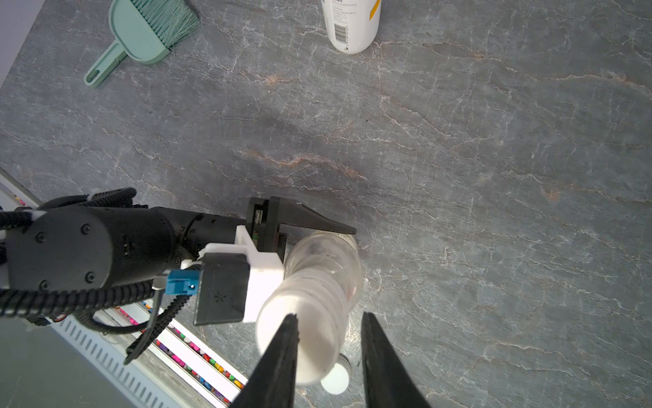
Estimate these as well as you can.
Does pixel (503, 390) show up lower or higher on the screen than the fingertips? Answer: lower
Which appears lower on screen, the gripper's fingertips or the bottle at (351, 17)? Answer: the gripper's fingertips
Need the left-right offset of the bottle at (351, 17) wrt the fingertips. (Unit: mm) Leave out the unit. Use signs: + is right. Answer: +23
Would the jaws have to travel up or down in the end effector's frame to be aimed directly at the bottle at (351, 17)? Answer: up
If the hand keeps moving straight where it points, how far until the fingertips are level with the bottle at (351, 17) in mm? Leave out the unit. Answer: 232
